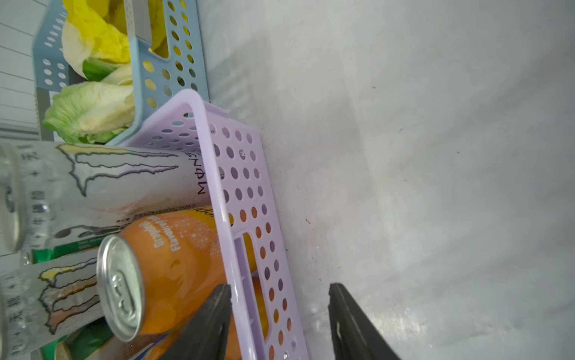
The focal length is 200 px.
### When handing tools across in bottom-to-top image order, which of the orange can near (160, 265) or the silver-white can near (76, 191) passes over last?
The silver-white can.

### Suppose two copies of the silver-white can near (76, 191) slid sideways at the same speed in opposite directions. Which way, left or right, is the one that exits the photo first going?
Left.

